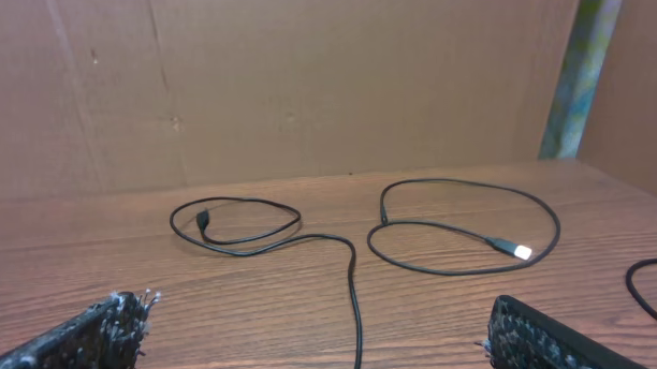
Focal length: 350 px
### whats closer to the camera the surface at (x=216, y=356) or the surface at (x=574, y=174)
The surface at (x=216, y=356) is in front.

### Which is the far one, the surface at (x=639, y=20) or the surface at (x=143, y=249)?
The surface at (x=639, y=20) is the more distant one.

### Distance of the surface at (x=156, y=222) from the lens?
Around 507 millimetres.

